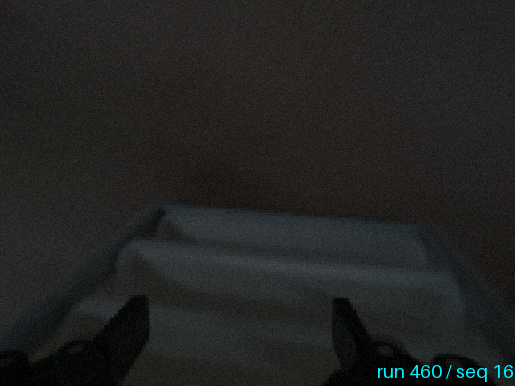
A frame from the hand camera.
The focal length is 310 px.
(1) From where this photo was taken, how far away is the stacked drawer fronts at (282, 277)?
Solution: 24.3 cm
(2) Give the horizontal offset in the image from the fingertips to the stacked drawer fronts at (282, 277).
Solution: 2.7 cm right
